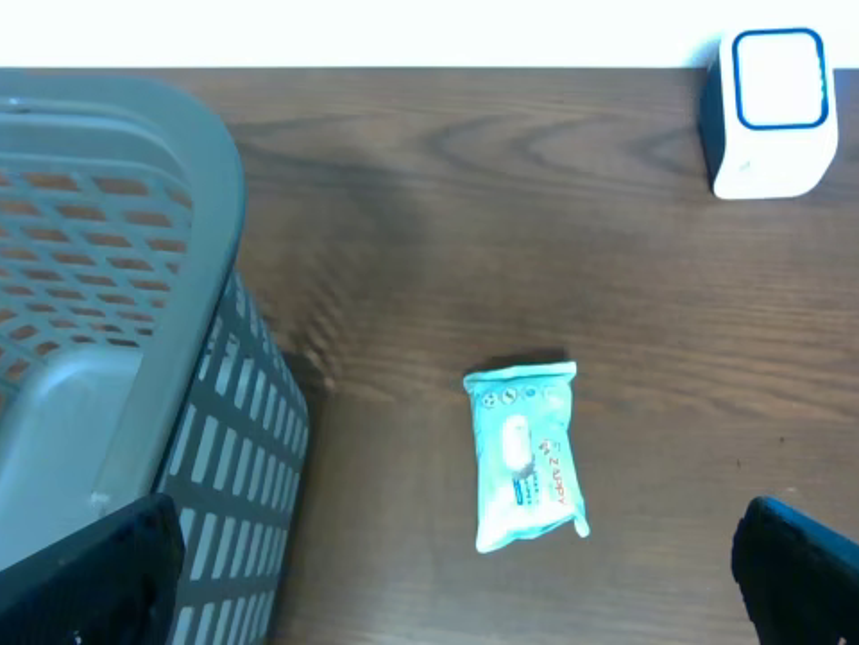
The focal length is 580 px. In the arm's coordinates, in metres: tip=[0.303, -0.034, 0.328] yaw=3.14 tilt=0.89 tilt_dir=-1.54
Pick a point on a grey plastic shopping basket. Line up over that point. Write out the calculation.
Grey plastic shopping basket: at (74, 341)
Spot straight below the gripper: (467, 577)
Gap right in the picture ≈ -0.299 m
Gap up in the picture ≈ 0.161 m
Picture right, in the arm's axes = (cos(yaw), sin(yaw)) = (cos(3.14), sin(3.14)) = (-1.000, 0.002)
Picture up, in the arm's axes = (-sin(yaw), cos(yaw)) = (-0.002, -1.000)
Move = gap right · picture right + gap up · picture up = -0.299 · (-1.000, 0.002) + 0.161 · (-0.002, -1.000) = (0.299, -0.162) m
New position = tip + move = (0.303, -0.034) + (0.299, -0.162) = (0.602, -0.196) m
Distance to move = √(0.299² + (-0.162)²) = 0.340 m
Lined up to begin with (within 0.02 m)? 0.340 ≥ 0.02, so no
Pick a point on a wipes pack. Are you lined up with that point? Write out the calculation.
Wipes pack: at (530, 500)
Spot straight below the gripper: (467, 577)
Gap right in the picture ≈ 0.043 m
Gap up in the picture ≈ 0.047 m
Picture right, in the arm's axes = (cos(yaw), sin(yaw)) = (cos(3.14), sin(3.14)) = (-1.000, 0.002)
Picture up, in the arm's axes = (-sin(yaw), cos(yaw)) = (-0.002, -1.000)
Move = gap right · picture right + gap up · picture up = 0.043 · (-1.000, 0.002) + 0.047 · (-0.002, -1.000) = (-0.043, -0.047) m
New position = tip + move = (0.303, -0.034) + (-0.043, -0.047) = (0.260, -0.081) m
Distance to move = √((-0.043)² + (-0.047)²) = 0.064 m
Lined up (within 0.02 m)? 0.064 ≥ 0.02, so no
